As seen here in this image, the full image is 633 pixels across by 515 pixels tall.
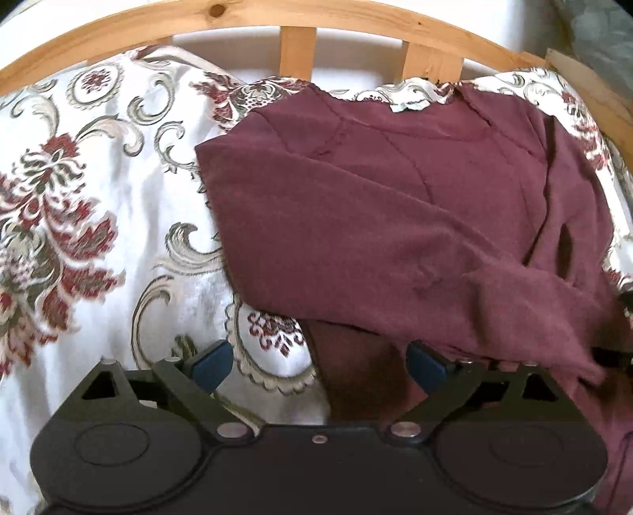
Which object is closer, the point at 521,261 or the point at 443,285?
the point at 443,285

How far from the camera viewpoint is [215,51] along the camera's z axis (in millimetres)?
284

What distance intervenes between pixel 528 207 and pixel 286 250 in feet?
0.78

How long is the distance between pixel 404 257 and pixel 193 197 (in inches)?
6.41

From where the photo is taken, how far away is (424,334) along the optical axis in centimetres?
16.9

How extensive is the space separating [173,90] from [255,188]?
0.18 metres

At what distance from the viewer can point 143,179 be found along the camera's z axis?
20.5cm

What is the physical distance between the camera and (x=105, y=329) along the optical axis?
14.2 cm

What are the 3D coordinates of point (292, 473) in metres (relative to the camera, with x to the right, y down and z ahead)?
(-0.005, 0.038, 0.047)

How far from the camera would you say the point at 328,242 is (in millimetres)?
191

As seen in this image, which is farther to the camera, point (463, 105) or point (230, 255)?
point (463, 105)

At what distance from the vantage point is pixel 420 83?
348mm

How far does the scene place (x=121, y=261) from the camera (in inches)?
6.65

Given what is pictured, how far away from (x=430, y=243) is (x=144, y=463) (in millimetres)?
205

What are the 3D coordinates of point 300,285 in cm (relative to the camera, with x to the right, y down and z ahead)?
(-1.2, 0.7, 17.5)

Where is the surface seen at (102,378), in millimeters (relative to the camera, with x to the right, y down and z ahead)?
(-72, 34, 74)

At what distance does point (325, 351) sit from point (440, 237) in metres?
0.12

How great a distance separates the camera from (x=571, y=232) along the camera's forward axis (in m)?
0.22

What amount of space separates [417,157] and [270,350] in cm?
20.4

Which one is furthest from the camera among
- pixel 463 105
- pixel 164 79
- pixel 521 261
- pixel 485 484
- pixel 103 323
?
pixel 463 105

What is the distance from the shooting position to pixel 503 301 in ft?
0.59

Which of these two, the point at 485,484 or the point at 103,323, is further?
the point at 103,323

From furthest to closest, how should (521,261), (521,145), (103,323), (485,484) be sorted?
(521,145) → (521,261) → (103,323) → (485,484)
